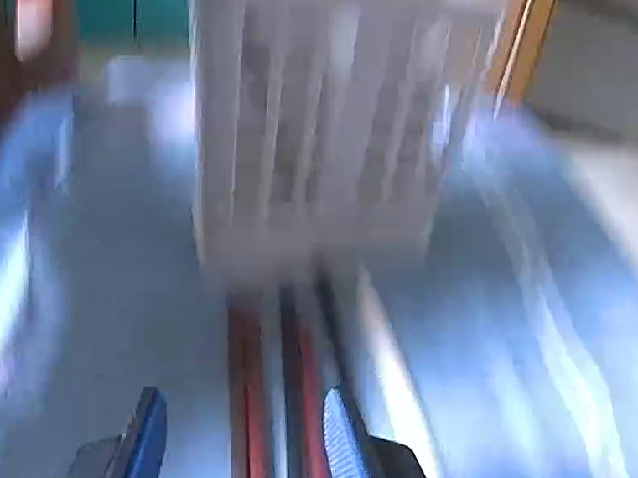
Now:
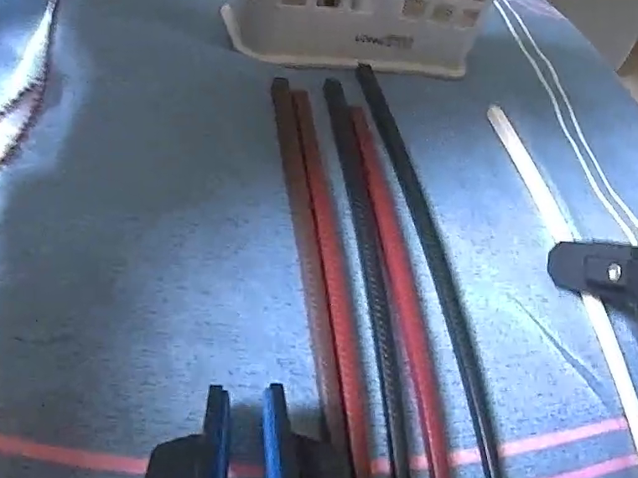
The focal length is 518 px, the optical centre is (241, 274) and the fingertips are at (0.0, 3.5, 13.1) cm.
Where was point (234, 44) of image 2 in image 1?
[197, 253]
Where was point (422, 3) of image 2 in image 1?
[374, 186]
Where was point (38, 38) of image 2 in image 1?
[20, 272]
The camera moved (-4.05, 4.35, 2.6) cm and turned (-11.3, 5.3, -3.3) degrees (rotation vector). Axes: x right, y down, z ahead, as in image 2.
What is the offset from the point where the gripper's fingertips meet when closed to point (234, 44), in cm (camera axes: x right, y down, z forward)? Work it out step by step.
In image 1: (197, 253)
Lens distortion: too large to triangulate
Estimated depth ≈ 23.5 cm
Right of the camera ≈ -0.4 cm
Down from the camera ≈ -11.2 cm
From the fingertips = (right, down, depth) − fingertips = (-0.4, -11.2, 23.5) − (0.0, 3.5, 13.1) = (-0.4, -14.7, 10.4) cm
Is that point where the fingertips would close? no
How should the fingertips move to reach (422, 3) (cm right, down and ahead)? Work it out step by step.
In image 1: (374, 186)
Lens distortion: too large to triangulate
Estimated depth ≈ 22.0 cm
Right of the camera ≈ 8.9 cm
Down from the camera ≈ -13.4 cm
From the fingertips = (right, down, depth) − fingertips = (8.9, -13.4, 22.0) − (0.0, 3.5, 13.1) = (8.9, -16.9, 8.9) cm
Is that point where the fingertips would close? no
